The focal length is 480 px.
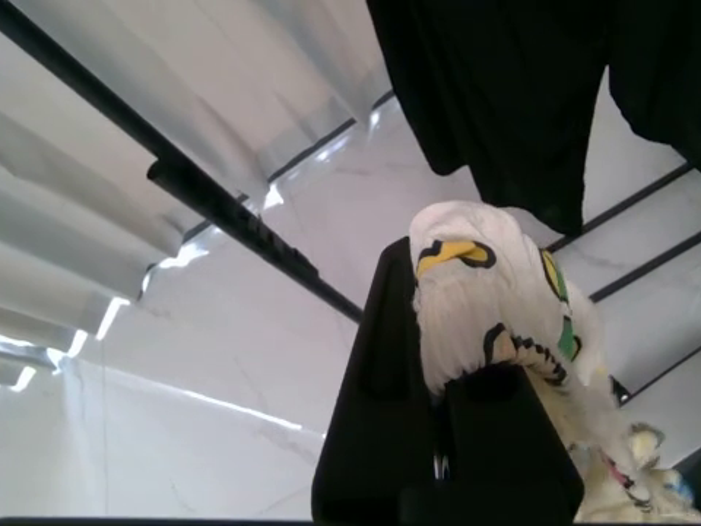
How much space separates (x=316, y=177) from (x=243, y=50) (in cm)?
43.1

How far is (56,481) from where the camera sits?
139.7 cm

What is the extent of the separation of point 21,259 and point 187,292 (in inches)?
17.00

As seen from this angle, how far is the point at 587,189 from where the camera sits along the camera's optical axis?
3.419 feet

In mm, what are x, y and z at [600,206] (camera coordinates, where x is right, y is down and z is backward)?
(548, -123, -1010)

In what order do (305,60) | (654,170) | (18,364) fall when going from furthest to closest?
1. (18,364)
2. (305,60)
3. (654,170)

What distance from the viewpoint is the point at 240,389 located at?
1.244 metres

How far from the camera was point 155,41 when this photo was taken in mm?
1049

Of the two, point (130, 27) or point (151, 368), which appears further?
point (151, 368)

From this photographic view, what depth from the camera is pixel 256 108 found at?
4.174ft

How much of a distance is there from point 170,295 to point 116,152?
0.491 meters

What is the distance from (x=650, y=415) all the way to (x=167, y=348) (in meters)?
1.252

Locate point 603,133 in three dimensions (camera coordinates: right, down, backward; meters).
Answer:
(0.592, -0.303, -1.079)

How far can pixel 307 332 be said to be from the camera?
1225 millimetres

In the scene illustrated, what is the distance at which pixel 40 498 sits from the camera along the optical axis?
139.5 cm

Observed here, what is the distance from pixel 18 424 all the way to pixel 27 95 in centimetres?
111.5

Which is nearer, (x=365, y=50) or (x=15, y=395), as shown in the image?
(x=365, y=50)

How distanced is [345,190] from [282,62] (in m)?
0.381

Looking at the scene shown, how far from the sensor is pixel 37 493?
1.410 metres

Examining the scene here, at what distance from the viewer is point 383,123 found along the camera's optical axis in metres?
1.427

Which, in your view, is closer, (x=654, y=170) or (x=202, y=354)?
(x=654, y=170)

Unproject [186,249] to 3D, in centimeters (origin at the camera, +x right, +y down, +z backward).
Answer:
(-52.2, -4.3, -154.0)

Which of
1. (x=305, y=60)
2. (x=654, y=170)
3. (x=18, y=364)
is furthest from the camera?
(x=18, y=364)
